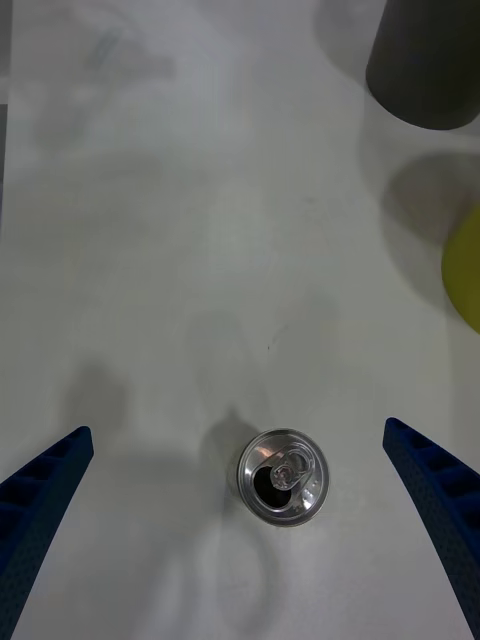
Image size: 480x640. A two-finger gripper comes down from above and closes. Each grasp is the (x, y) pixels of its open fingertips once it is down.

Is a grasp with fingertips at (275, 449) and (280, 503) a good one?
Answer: No

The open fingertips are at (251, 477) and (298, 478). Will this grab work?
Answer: No

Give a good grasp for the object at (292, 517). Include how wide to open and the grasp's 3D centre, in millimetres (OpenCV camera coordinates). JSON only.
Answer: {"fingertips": [[271, 540], [277, 417]], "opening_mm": 72, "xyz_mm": [24, 95, 244]}

